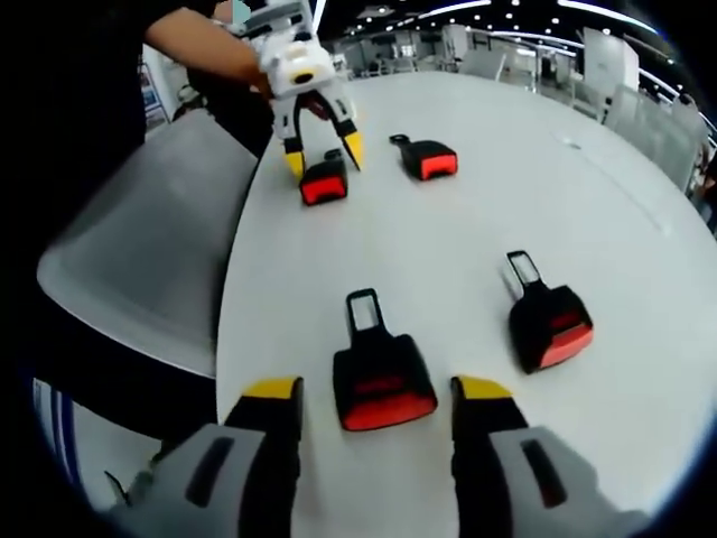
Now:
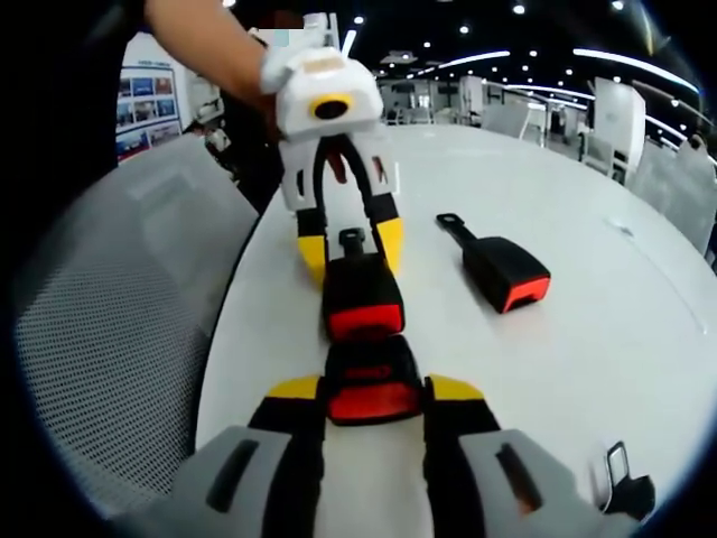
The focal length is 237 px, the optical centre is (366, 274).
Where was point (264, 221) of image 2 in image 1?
[264, 160]
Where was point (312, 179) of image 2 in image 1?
[292, 119]
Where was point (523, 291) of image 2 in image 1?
[434, 164]
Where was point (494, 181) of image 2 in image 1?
[449, 112]
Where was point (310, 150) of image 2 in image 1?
[291, 102]
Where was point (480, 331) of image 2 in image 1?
[407, 191]
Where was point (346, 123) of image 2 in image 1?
[314, 84]
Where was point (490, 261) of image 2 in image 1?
[412, 151]
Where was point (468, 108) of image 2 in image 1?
[453, 55]
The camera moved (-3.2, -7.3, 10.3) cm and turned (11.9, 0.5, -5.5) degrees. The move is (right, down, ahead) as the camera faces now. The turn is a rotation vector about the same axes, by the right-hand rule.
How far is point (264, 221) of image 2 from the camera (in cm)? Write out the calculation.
Same point in image 1: (264, 160)
Lens distortion: too large to triangulate
Depth: about 33.3 cm
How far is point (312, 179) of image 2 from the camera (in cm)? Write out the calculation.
Same point in image 1: (292, 119)
Lens distortion: too large to triangulate
Depth: about 17.1 cm
